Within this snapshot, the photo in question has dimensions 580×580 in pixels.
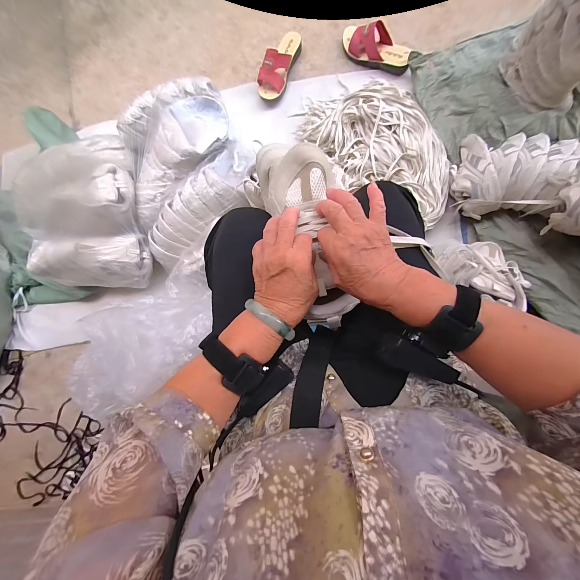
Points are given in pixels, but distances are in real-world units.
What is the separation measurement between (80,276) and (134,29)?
0.942 metres

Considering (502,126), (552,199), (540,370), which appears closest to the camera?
(540,370)

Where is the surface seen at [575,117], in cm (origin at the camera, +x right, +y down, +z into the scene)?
(78.8, -47.6, 72.7)

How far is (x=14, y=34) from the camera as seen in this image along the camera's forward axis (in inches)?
41.91

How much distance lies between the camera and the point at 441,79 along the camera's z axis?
769 mm

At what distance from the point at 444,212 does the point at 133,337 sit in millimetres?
927

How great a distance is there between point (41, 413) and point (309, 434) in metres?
1.181

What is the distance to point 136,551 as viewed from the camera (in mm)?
169

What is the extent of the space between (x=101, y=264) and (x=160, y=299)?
0.613 ft

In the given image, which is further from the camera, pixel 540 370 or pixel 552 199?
pixel 552 199

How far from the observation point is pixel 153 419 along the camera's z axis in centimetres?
22.4

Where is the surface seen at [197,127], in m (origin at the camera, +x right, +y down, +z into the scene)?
(-0.268, -0.470, 0.759)

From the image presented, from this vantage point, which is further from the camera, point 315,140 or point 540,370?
point 315,140

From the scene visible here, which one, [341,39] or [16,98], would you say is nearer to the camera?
[341,39]

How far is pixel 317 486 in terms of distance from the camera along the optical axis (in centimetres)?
16.9

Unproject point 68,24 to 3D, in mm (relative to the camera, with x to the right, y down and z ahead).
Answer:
(-874, -1049, 1038)

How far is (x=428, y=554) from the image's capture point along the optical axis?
0.137 metres

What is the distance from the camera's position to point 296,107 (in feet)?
2.802

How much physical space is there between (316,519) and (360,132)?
34.62 inches

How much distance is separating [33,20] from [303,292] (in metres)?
1.700

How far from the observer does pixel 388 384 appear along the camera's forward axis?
0.277m

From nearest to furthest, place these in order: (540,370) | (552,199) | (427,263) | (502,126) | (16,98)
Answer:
(540,370) → (427,263) → (552,199) → (502,126) → (16,98)

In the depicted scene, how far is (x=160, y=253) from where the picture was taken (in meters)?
0.788
